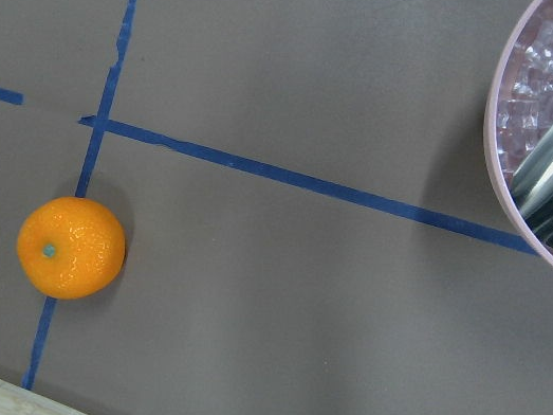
**Question:** Find the distance between point (x=120, y=302) and the camera. (in meters)
**Answer:** Roughly 0.385 meters.

**Question:** Find the distance between point (x=135, y=318) and the camera. (in meters)
**Answer:** Roughly 0.383 meters.

**Question:** Find the distance between point (x=34, y=176) and the camera. (in meters)
**Answer:** Roughly 0.395 meters.

**Question:** Find the distance between point (x=484, y=236) and the camera. (in meters)
**Answer:** Roughly 0.347 meters.

**Question:** Find the distance between point (x=411, y=255) and the camera. (in meters)
**Answer:** Roughly 0.354 meters.

**Question:** Find the distance between point (x=104, y=166) and the camera. (in meters)
**Answer:** Roughly 0.386 meters.

**Question:** Looking at this photo, what's the depth of point (x=401, y=224)? (in meters)
**Answer:** Roughly 0.355 meters.

